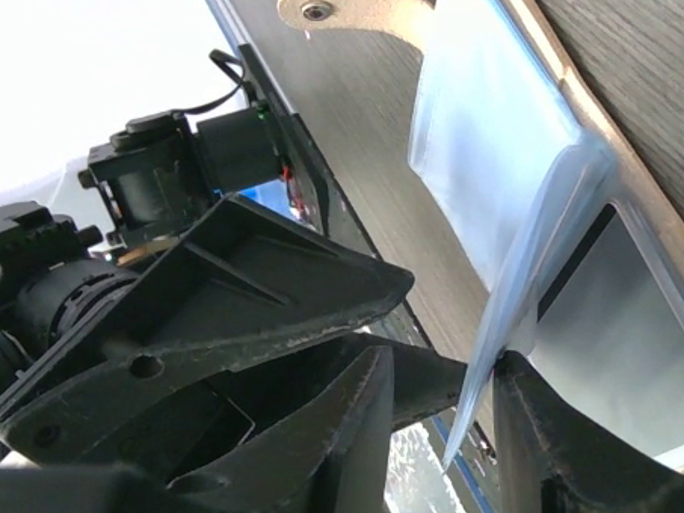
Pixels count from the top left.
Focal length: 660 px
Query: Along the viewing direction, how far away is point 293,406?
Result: 25.3 cm
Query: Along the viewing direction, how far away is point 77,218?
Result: 50.0 cm
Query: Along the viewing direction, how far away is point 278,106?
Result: 54.4 cm
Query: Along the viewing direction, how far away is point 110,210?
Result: 51.0 cm
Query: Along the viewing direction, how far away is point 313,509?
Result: 6.6 cm
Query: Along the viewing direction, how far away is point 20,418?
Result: 19.4 cm
